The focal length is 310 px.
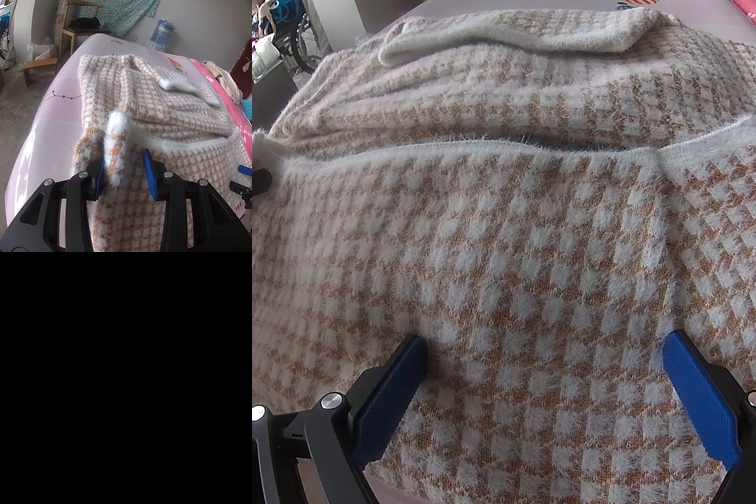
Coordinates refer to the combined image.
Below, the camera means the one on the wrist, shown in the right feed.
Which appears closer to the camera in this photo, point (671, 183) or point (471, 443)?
point (471, 443)

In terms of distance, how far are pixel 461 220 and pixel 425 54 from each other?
171 mm

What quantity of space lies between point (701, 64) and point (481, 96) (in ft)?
0.505

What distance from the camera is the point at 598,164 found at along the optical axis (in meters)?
0.131

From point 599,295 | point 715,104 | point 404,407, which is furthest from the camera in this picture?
point 715,104

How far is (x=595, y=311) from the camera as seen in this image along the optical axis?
11.1 cm

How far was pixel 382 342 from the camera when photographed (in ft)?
0.364

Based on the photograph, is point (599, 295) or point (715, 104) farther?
point (715, 104)

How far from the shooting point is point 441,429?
0.319 feet

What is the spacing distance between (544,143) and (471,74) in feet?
0.254

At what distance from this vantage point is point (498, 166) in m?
0.133

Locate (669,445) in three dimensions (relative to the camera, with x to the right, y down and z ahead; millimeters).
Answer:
(59, 73, 86)

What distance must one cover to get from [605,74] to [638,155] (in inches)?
2.58

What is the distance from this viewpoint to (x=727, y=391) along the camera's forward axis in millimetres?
62

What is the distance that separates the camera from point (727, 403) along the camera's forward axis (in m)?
0.057

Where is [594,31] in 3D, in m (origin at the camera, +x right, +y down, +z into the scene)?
(0.059, -0.159, 0.173)

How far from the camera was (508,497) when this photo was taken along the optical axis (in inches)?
3.41
